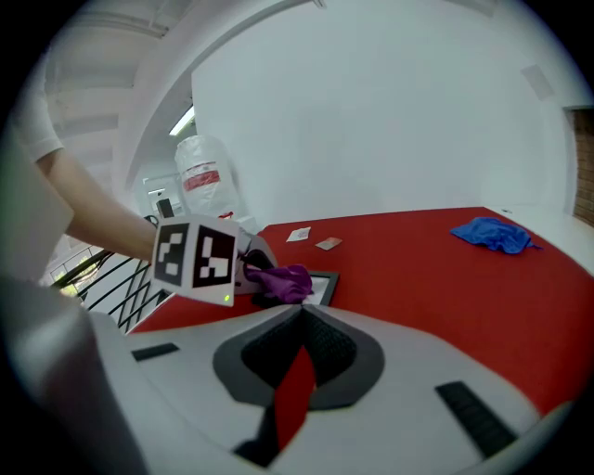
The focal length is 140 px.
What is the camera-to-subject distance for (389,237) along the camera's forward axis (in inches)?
15.45

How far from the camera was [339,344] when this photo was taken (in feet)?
0.213

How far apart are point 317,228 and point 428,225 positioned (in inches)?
16.64

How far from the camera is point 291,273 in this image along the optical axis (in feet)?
0.768

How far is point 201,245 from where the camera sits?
10.4 cm

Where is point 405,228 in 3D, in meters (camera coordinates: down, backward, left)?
(-0.026, -0.413, -0.358)

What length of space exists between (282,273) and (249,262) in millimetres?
61

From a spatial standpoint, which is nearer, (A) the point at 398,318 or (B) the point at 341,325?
(B) the point at 341,325

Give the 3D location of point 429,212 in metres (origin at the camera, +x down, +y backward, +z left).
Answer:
(-0.101, -0.476, -0.559)

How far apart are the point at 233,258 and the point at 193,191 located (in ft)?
2.070

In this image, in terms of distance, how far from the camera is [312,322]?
8.9 centimetres

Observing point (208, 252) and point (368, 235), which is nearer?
point (208, 252)

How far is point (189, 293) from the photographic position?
0.088m

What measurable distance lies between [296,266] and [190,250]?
17.4cm

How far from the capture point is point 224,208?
64.9 cm

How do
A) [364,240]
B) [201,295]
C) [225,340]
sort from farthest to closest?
[364,240] → [201,295] → [225,340]

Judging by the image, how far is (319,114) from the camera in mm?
506

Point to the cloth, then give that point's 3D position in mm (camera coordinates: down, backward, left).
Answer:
(282, 281), at (72, -216, 28)
